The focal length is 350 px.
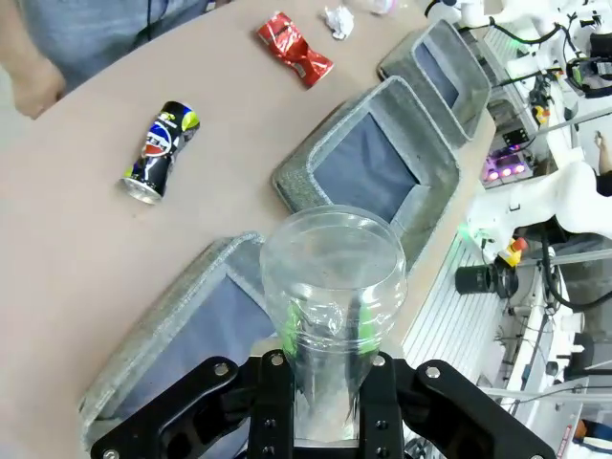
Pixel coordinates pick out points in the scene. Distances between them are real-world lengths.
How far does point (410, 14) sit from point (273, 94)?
547 millimetres

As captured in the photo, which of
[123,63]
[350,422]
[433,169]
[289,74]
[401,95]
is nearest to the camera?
[350,422]

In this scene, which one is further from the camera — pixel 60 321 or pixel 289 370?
pixel 60 321

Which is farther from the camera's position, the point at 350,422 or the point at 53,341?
the point at 53,341

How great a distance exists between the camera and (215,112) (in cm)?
42.4

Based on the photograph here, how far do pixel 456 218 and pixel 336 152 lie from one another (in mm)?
288

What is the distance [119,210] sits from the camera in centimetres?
34.3

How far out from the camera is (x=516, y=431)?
0.241 ft

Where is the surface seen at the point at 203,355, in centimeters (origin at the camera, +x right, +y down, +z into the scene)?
(-11.6, 13.1, 35.0)

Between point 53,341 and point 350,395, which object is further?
point 53,341

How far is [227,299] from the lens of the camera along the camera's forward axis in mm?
374

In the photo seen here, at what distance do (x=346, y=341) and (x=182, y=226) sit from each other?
1.054ft

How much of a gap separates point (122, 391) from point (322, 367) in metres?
0.301

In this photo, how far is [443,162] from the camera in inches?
23.55

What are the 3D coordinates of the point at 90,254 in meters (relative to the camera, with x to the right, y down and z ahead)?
(-0.233, 0.022, 0.318)

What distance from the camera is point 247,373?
10.6cm

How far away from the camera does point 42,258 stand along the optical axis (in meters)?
0.288

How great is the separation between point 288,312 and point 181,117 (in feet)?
1.094

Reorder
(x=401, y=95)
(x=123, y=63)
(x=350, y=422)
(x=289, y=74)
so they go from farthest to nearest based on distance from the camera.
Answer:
1. (x=401, y=95)
2. (x=289, y=74)
3. (x=123, y=63)
4. (x=350, y=422)

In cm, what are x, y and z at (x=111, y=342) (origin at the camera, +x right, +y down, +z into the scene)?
(-20.7, 11.3, 31.0)

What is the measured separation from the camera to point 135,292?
335 millimetres

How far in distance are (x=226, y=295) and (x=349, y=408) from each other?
29.5cm

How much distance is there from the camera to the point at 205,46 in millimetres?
434
